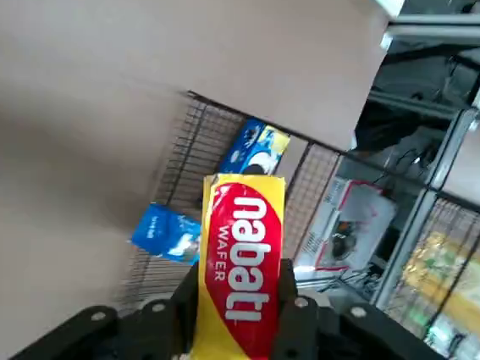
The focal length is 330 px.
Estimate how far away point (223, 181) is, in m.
0.134
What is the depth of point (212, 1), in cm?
47.1
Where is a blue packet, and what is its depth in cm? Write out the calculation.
Location: (169, 235)
Edge pixels: (161, 256), (181, 214)
Size in the image = sqrt((181 - 161)^2 + (256 - 214)^2) = 47 px
Physical size ≈ 5.7 cm
Distance from the camera = focal length * physical size / size in the image = 330 * 5.7 / 47 = 40.0 cm
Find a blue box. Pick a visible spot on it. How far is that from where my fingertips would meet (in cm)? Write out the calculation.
Where the fingertips would meet: pixel (243, 273), depth ≈ 15.6 cm
Blue box: pixel (257, 148), depth ≈ 52.6 cm
Forward = object depth - fingertip depth = 52.6 - 15.6 = 37.0 cm
Right of the fingertips ≈ 0.2 cm
Down from the fingertips ≈ -7.0 cm
Distance = sqrt(forward^2 + right^2 + down^2) = sqrt(37.0^2 + 0.2^2 + (-7.0)^2) = 37.7 cm
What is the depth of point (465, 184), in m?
1.366
